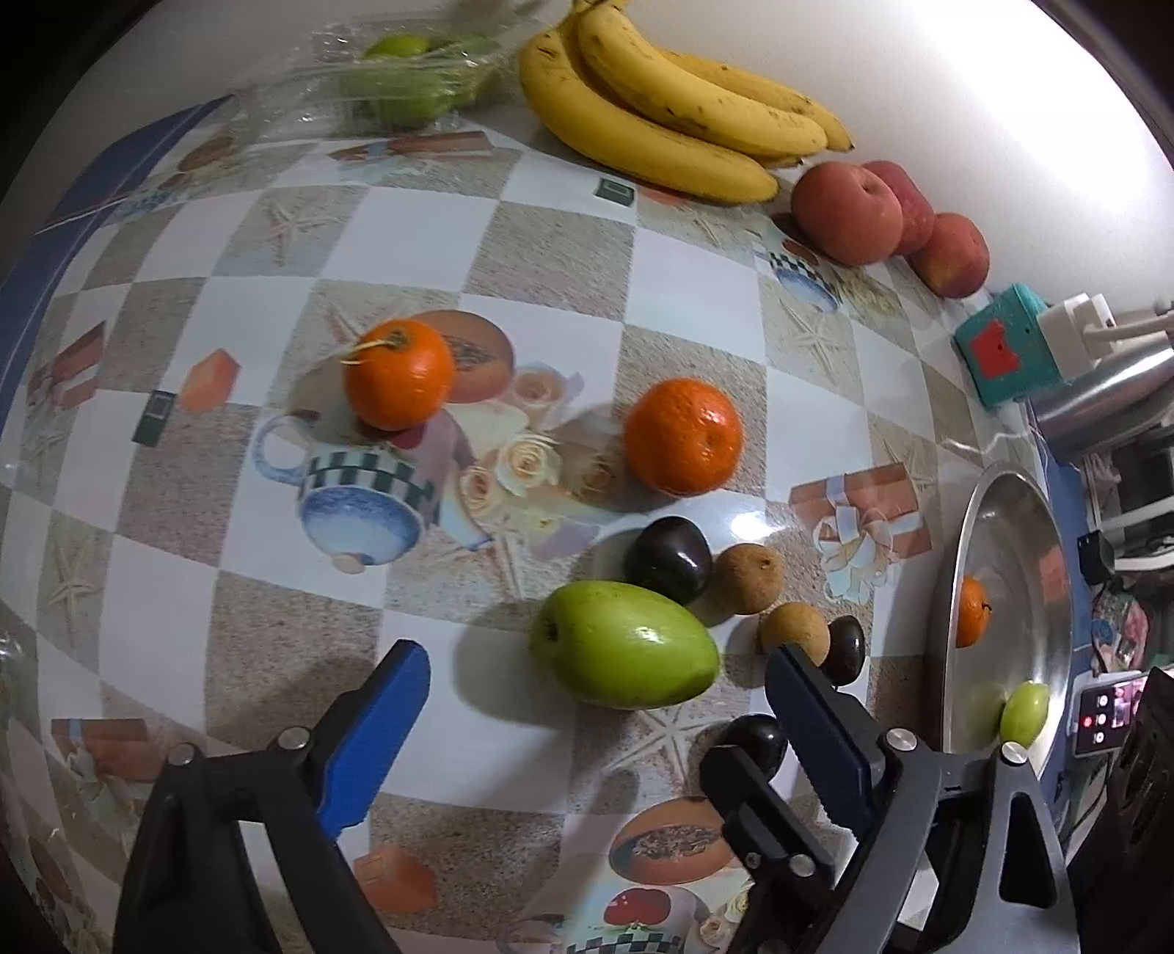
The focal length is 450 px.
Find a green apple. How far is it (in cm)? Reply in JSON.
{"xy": [617, 643], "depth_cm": 11.2}
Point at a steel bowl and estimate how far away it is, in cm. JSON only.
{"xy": [960, 684], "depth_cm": 18.6}
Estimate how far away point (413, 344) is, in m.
0.121
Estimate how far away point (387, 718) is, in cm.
8.5
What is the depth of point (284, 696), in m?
0.115
